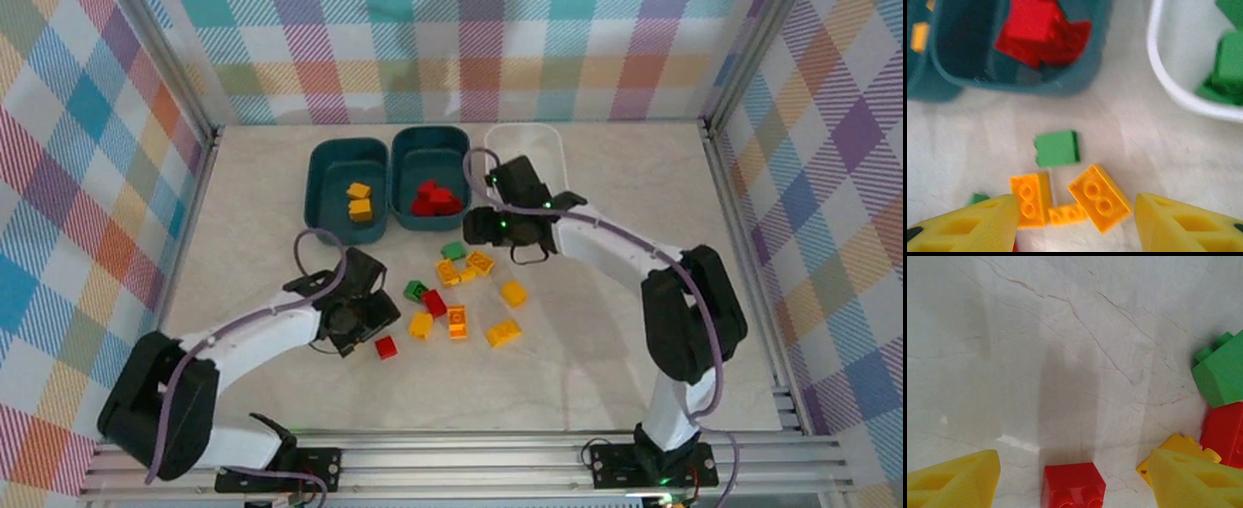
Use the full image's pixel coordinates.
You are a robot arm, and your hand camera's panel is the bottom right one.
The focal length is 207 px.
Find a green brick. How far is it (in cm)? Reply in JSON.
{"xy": [1219, 371], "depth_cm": 11.5}
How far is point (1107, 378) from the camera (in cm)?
11.7
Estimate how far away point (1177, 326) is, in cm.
12.0
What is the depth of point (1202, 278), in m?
0.116
